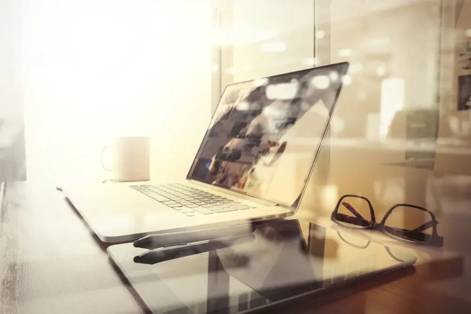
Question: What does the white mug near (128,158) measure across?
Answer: About 3.3 inches across.

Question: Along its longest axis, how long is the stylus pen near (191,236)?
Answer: Probably 5.3 inches.

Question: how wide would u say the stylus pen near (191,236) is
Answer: About 0.5 inches, judging by the image.

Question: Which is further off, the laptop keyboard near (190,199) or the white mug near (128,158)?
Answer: Looks like the white mug.

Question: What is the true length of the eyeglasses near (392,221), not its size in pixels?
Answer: around 5.9 inches

